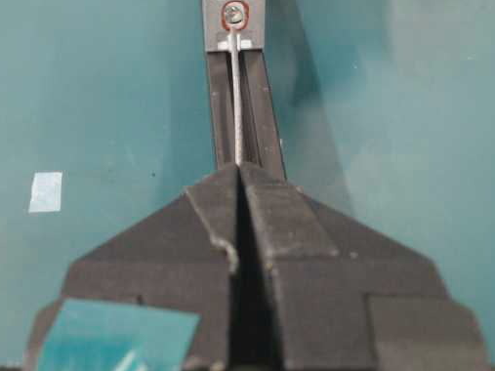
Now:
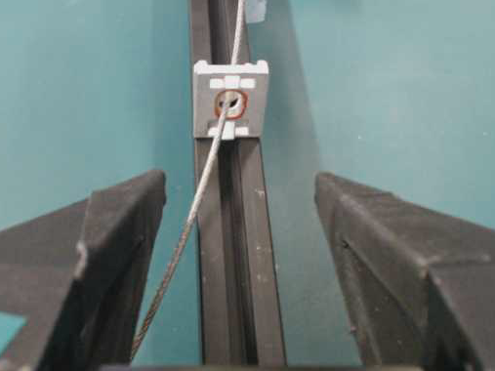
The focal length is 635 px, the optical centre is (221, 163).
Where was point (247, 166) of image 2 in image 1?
[252, 71]
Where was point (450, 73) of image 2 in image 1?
[435, 12]
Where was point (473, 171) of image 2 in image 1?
[458, 88]
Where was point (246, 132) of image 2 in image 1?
[250, 44]
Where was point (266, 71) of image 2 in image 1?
out of view
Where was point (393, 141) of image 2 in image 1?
[385, 68]
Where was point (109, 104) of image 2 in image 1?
[131, 52]
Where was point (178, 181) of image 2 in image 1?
[195, 107]
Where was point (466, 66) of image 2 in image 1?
[449, 6]
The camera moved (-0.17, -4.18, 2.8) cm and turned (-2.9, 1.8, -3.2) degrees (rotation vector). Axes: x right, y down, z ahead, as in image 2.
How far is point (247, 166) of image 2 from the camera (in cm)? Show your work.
Same point in image 1: (252, 71)
Lens distortion: small
Corrected for the turn = (252, 71) rotated by (2.9, -1.8, 3.2) degrees = (238, 39)
Disparity in y = 39 − 166 = -127 px
Pixels from centre = 39 − 163 = -124 px
Depth = (focal length × move down − pixels from centre × move ahead) / disparity = (635 × (-4.18) − (-124) × 2.8) / (-127) = (-2654.3 − (-347.2)) / (-127) = -2307.1 / (-127) = 18.2 cm
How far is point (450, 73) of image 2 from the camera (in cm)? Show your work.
Same point in image 1: (435, 12)
Lens distortion: small
Corrected for the turn = (435, 12) rotated by (2.9, -1.8, 3.2) degrees = (425, -9)
Disparity in y = -9 − 73 = -82 px
Pixels from centre = -9 − 163 = -172 px
Depth = (focal length × move down − pixels from centre × move ahead) / disparity = (635 × (-4.18) − (-172) × 2.8) / (-82) = (-2654.3 − (-481.6)) / (-82) = -2172.7 / (-82) = 26.5 cm
